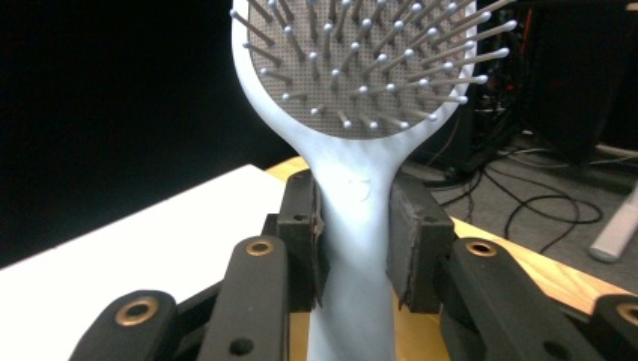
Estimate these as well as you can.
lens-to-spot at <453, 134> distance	55.5 inches
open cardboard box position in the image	Not visible
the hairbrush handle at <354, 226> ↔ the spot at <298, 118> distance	1.2 inches
